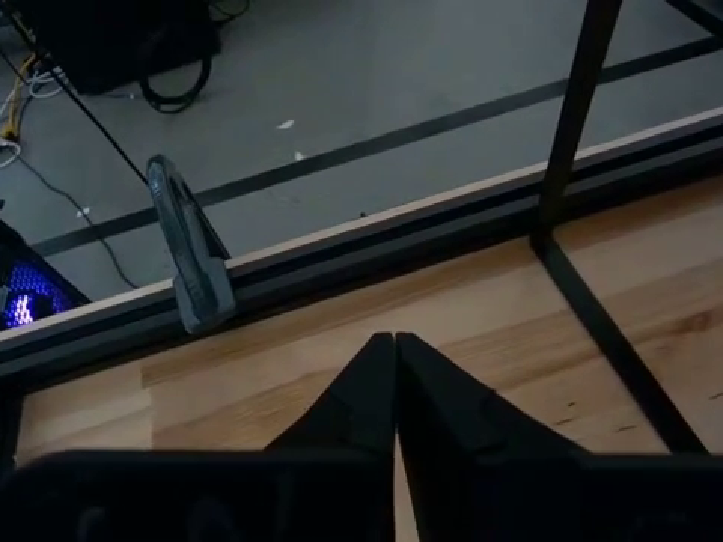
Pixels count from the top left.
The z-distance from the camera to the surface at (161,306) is 221 millimeters.
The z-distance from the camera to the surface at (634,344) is 196 millimeters.
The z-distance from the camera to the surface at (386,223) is 228 millimeters.
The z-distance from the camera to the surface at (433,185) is 1498 millimeters.
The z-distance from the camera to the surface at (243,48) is 2160 millimeters.
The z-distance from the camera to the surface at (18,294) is 656 millimeters.
